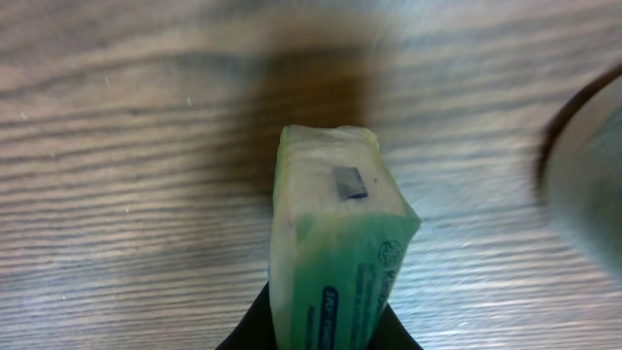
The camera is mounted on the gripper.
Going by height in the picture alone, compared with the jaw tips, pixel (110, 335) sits lower.
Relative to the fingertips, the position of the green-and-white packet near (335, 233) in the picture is higher.
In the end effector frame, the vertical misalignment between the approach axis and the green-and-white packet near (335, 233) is 4 centimetres up.
